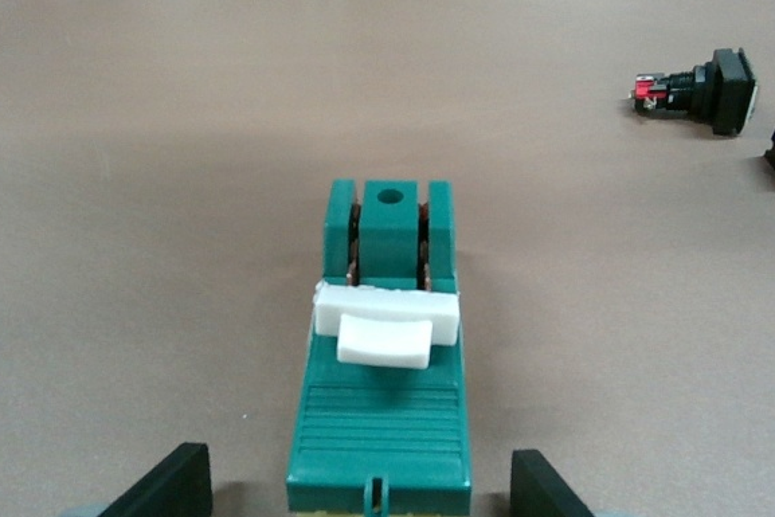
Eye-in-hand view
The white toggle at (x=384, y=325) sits 58 millimetres from the gripper's fingertips.
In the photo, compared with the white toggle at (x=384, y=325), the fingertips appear lower.
